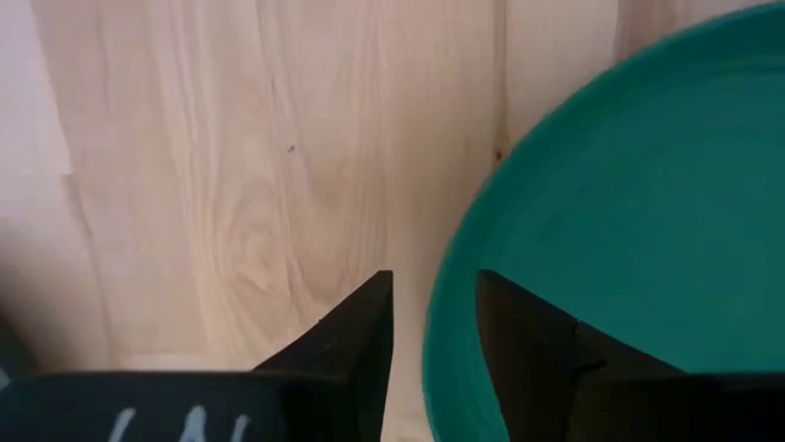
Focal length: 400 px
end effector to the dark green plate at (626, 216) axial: 7.7 cm
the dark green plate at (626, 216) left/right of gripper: Right
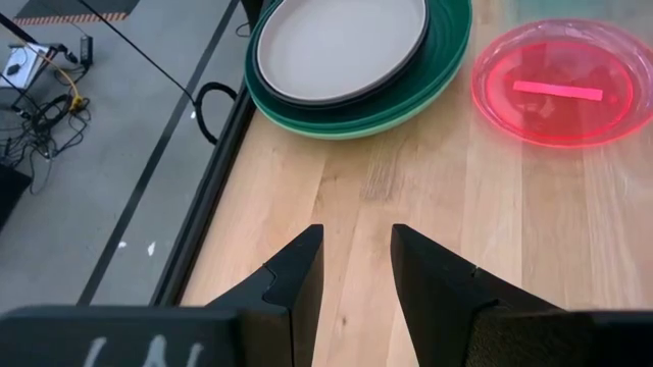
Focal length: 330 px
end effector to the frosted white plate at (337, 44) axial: 30.7 cm
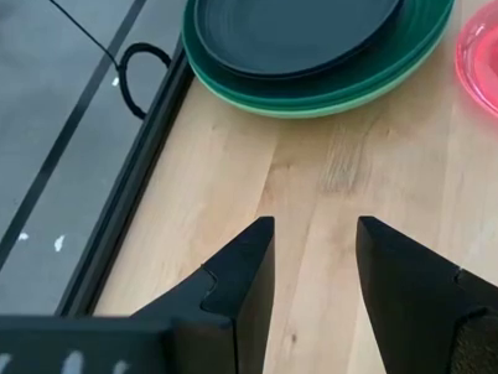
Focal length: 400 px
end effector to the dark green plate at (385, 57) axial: 23.6 cm
